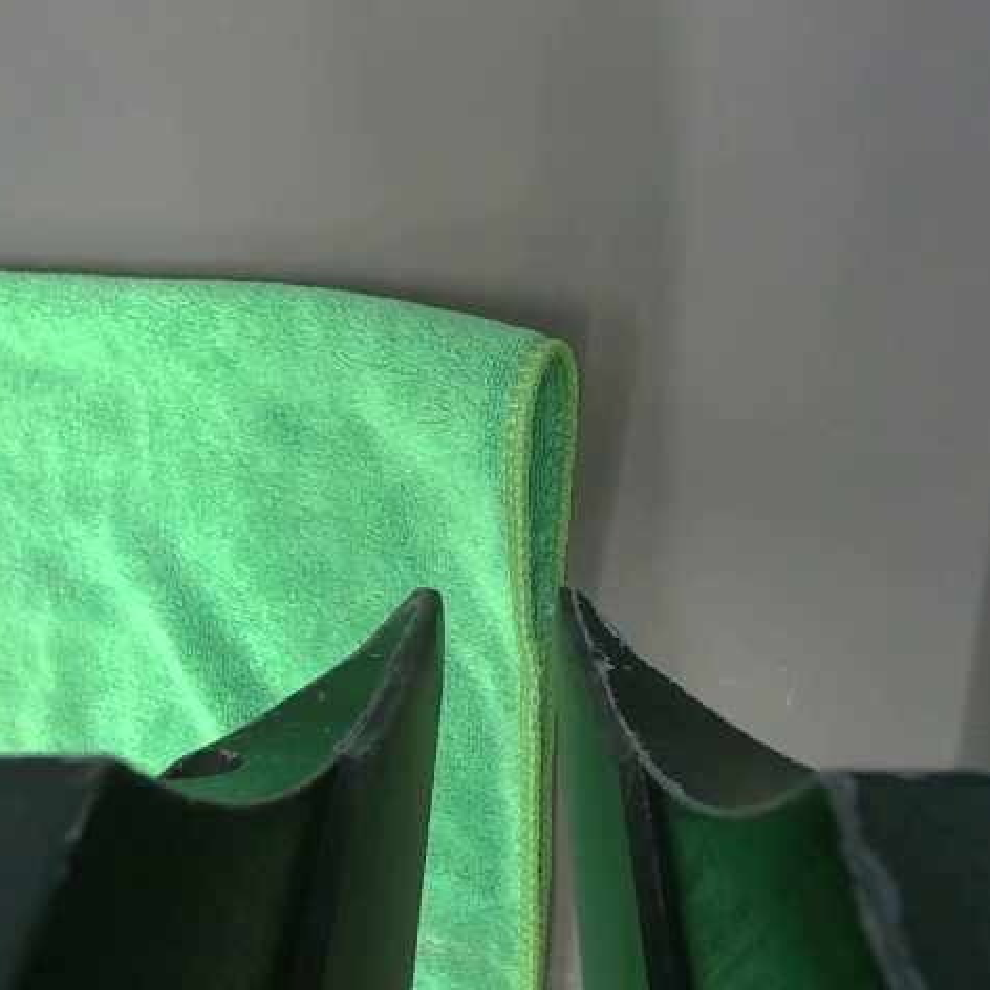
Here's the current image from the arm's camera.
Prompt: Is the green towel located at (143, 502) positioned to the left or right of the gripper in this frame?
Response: left

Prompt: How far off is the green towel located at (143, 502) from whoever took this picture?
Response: 8.7 inches

